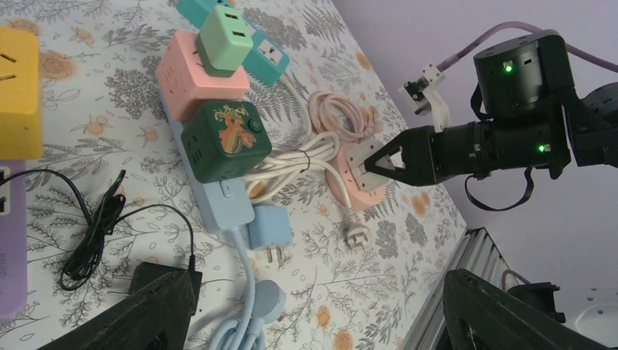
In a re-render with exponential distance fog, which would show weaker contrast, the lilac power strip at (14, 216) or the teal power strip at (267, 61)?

The teal power strip.

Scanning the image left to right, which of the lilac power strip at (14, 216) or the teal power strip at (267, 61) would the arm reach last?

The teal power strip.

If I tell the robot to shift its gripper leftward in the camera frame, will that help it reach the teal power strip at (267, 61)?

Yes.

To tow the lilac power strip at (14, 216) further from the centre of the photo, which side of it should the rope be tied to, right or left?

Left.

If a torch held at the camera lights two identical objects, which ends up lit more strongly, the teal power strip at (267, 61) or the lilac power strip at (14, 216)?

The lilac power strip.

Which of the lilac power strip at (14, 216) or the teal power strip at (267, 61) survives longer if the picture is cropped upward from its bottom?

The teal power strip.

